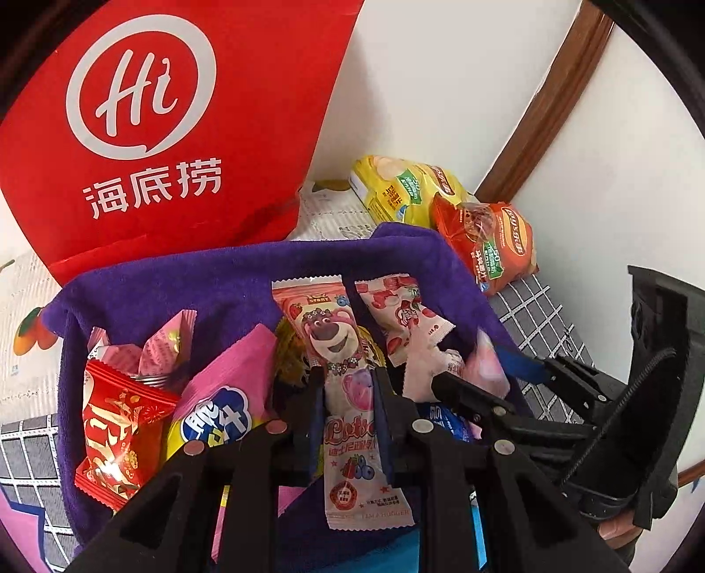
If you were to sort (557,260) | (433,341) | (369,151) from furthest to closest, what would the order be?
(557,260) → (369,151) → (433,341)

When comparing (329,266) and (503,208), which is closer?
(329,266)

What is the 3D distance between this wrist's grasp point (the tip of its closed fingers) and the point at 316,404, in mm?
38

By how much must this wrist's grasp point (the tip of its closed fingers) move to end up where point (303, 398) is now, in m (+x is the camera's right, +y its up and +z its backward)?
(-0.016, 0.000, 0.035)

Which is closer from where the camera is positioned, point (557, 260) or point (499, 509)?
point (499, 509)

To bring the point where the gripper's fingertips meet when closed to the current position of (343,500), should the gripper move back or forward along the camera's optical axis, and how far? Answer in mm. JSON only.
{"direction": "back", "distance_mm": 40}

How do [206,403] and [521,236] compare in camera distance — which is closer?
[206,403]

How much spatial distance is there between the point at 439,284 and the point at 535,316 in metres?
0.185

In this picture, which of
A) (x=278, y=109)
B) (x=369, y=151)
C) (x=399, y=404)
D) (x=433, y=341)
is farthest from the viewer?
(x=369, y=151)

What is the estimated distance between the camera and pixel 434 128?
12.67 inches

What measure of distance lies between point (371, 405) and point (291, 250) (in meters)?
0.133

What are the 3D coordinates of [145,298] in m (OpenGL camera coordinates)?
(-0.143, 0.006, -0.153)

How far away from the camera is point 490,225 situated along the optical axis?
0.257 metres

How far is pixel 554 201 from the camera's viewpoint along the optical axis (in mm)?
398

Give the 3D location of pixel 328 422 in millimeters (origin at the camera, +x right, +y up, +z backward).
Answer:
(-8, -47, -104)

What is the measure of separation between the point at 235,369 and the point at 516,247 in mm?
330

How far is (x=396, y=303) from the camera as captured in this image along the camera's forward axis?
206 mm

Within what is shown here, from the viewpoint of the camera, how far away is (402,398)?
3.76 inches

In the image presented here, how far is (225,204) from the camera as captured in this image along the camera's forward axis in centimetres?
16.0

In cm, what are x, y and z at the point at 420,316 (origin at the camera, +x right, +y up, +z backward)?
(6.0, -0.9, -21.9)

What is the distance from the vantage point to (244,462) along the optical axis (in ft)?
0.200

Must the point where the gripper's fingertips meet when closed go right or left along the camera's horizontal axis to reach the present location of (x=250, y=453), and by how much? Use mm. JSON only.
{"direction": "left", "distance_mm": 27}

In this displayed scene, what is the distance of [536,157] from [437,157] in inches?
9.48

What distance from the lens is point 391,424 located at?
8.2 centimetres

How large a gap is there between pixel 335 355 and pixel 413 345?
0.100 m

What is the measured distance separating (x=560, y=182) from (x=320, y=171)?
465mm

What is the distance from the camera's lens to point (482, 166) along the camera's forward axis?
447mm
